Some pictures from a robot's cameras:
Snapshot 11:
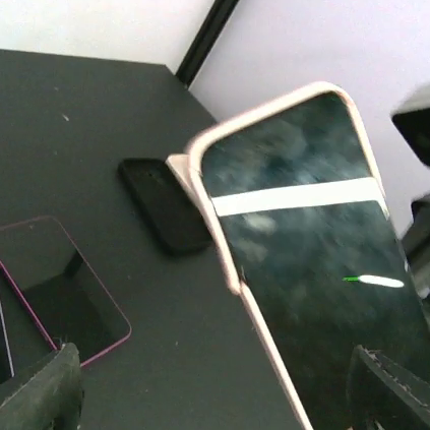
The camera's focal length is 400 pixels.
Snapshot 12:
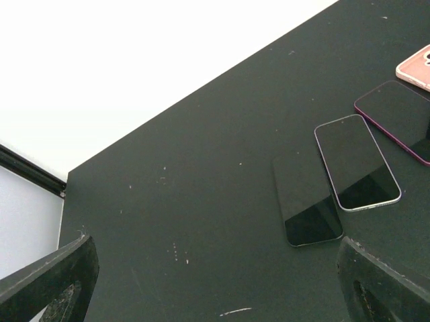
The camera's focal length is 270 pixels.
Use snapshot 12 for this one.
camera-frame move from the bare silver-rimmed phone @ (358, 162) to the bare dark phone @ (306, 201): 2.7 in left, 2.1 in down and 0.2 in forward
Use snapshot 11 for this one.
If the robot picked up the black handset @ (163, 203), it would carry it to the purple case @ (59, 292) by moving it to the left in the frame.
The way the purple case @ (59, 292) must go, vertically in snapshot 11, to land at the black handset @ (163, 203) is up.
